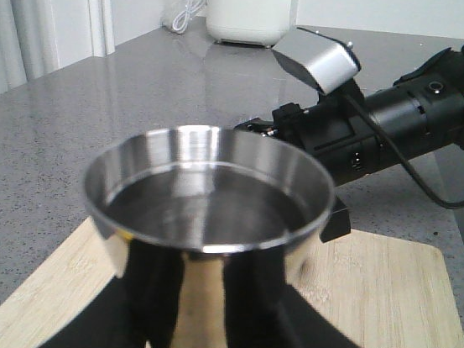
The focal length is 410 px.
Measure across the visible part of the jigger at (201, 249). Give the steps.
Actual size ~ 4.0 cm
Edge pixels: (123, 282), (333, 196)
Size in the image = sqrt((333 - 123)**2 + (282 - 196)**2) = 227 px
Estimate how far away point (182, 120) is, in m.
0.586
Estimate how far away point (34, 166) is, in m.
0.458
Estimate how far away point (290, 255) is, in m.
0.063
